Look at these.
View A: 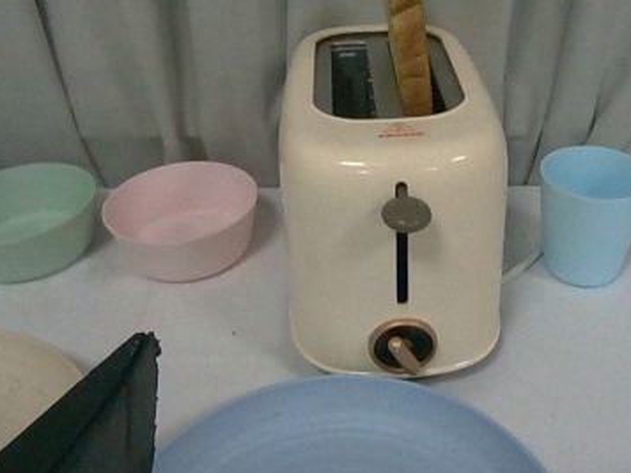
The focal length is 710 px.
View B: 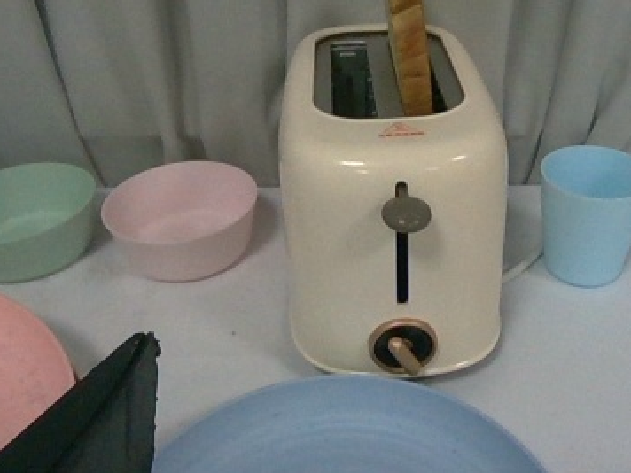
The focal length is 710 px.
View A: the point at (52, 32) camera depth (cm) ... 55.6
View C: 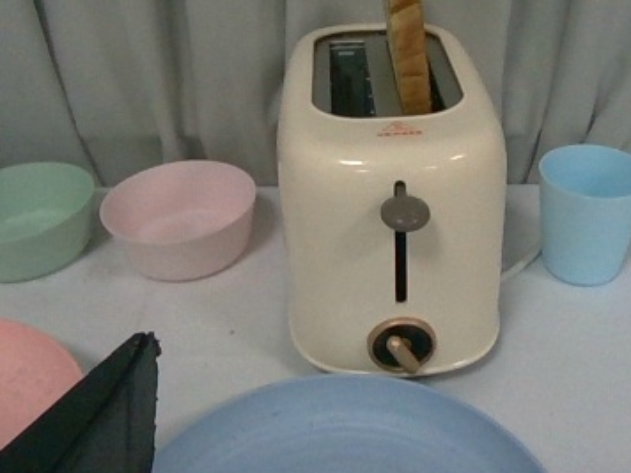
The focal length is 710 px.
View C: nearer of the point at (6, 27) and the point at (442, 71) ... point at (442, 71)
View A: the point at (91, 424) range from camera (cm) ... 8.3
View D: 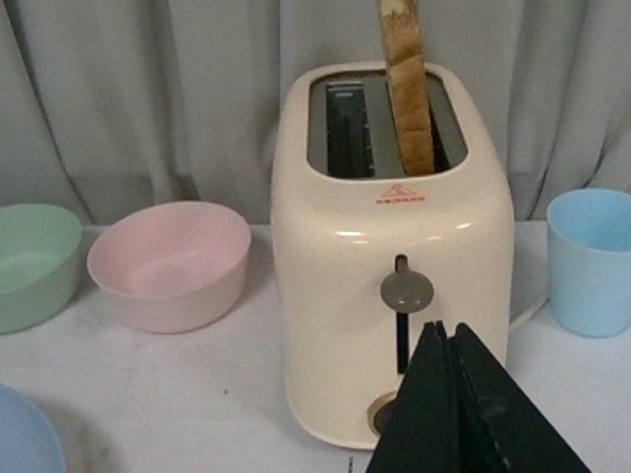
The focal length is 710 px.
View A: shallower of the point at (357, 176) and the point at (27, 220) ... point at (357, 176)
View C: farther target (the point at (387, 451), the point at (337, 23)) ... point at (337, 23)
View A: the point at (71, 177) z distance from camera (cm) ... 59.8
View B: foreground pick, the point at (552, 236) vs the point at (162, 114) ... point at (552, 236)
